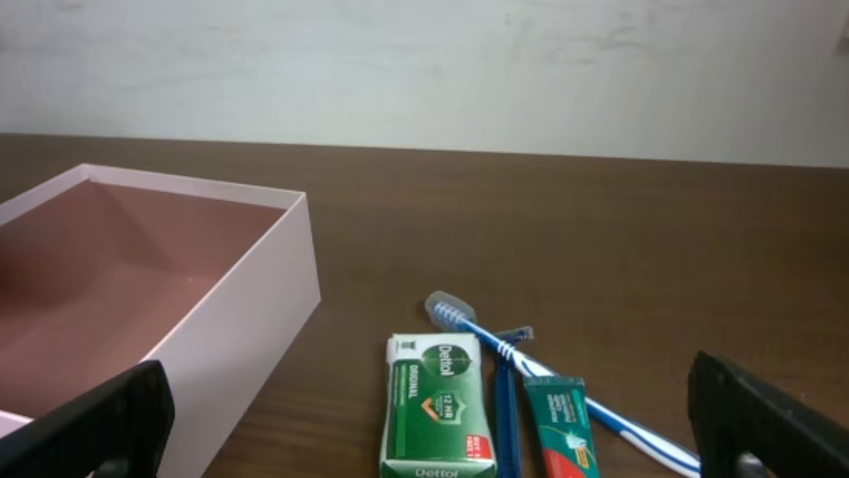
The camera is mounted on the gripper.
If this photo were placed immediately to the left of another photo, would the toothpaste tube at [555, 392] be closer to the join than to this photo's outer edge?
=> yes
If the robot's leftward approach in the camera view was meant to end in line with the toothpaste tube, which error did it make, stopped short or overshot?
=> overshot
